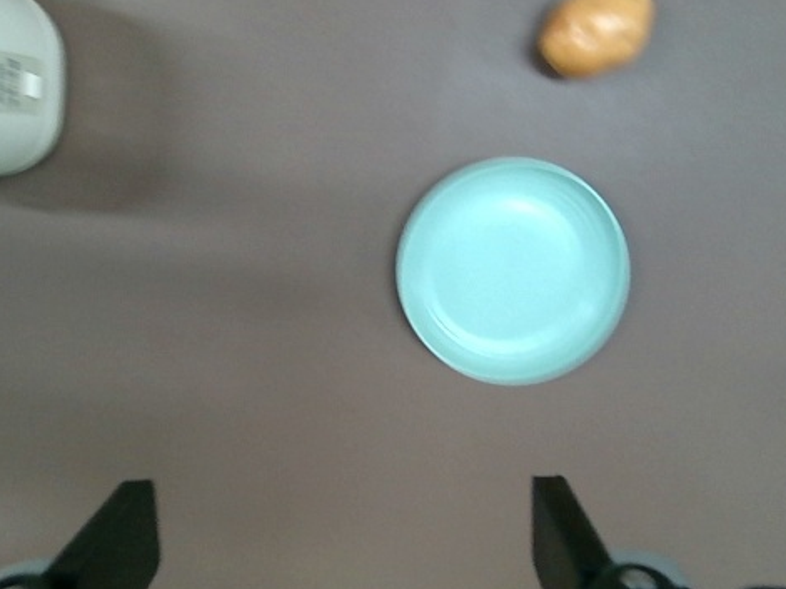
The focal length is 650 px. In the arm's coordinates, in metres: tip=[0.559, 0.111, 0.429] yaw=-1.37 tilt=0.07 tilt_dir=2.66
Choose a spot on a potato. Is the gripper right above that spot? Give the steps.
Potato: at (596, 32)
Spot straight below the gripper: (403, 224)
Gap right in the picture ≈ 0.153 m
Gap up in the picture ≈ 0.151 m
Picture right, in the arm's axes = (cos(yaw), sin(yaw)) = (cos(-1.37), sin(-1.37)) = (0.199, -0.980)
Picture up, in the arm's axes = (-sin(yaw), cos(yaw)) = (0.980, 0.199)
Move = gap right × picture right + gap up × picture up = 0.153 × (0.199, -0.980) + 0.151 × (0.980, 0.199) = (0.178, -0.120) m
Target = tip + move = (0.559, 0.111) + (0.178, -0.120) = (0.737, -0.009) m
Length of the move = √(0.178² + (-0.120)²) = 0.215 m
Lined up (within 0.02 m)? 0.215 ≥ 0.02, so no
